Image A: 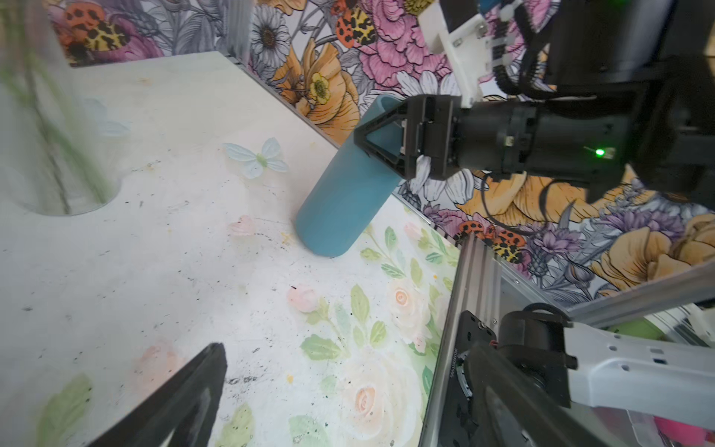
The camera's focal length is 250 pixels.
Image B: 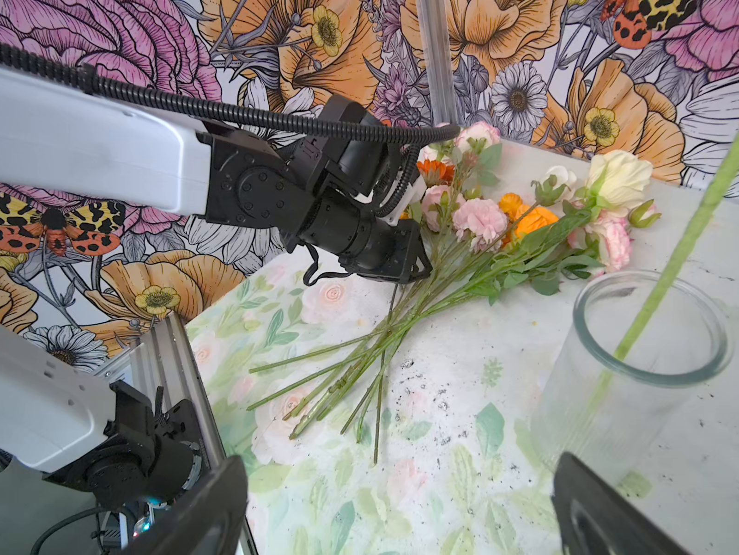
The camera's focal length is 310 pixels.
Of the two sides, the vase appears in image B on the right.
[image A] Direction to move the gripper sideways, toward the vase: left.
